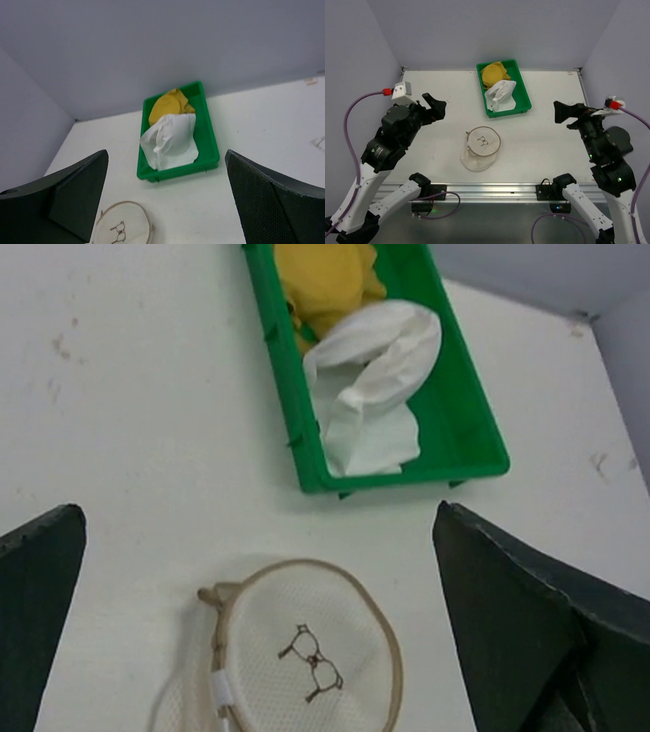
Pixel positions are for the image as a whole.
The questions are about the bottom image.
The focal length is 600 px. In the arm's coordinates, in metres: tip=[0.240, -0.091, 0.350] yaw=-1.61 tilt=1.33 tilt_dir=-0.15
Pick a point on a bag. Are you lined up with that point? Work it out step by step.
Bag: pixel (306, 664)
Spot straight below the gripper: (82, 647)
Gap right in the picture ≈ 0.162 m
Gap up in the picture ≈ -0.010 m
Picture right, in the arm's axes = (cos(yaw), sin(yaw)) = (cos(-1.61), sin(-1.61)) = (-0.039, -0.999)
Picture up, in the arm's axes = (-sin(yaw), cos(yaw)) = (0.999, -0.039)
Move = gap right * picture right + gap up * picture up = 0.162 * (-0.039, -0.999) + (-0.010) * (0.999, -0.039) = (-0.016, -0.161) m
Target = tip + move = (0.240, -0.091) + (-0.016, -0.161) = (0.224, -0.252) m
Distance to move = sqrt((-0.016)^2 + (-0.161)^2) = 0.162 m
Lined up (within 0.02 m)? 0.162 >= 0.02, so no
